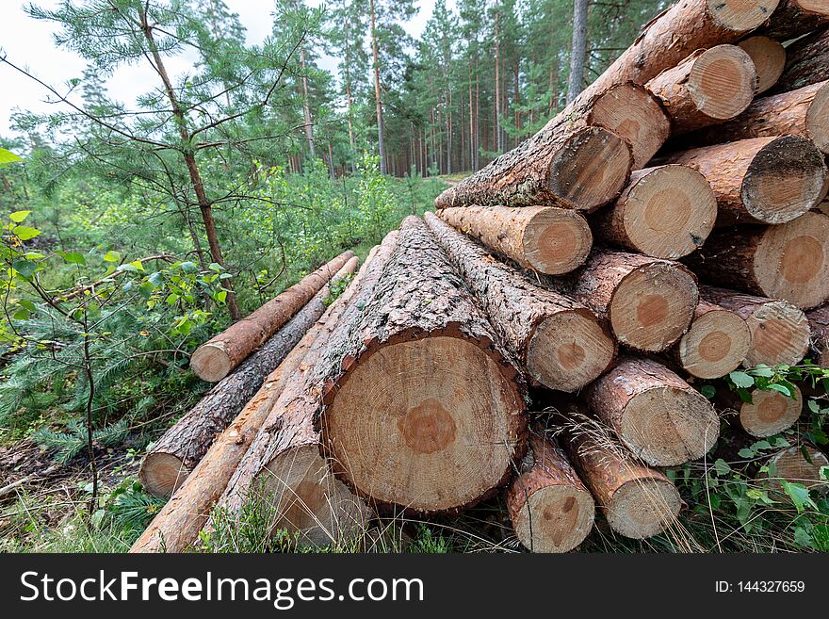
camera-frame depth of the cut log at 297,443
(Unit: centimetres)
117.6
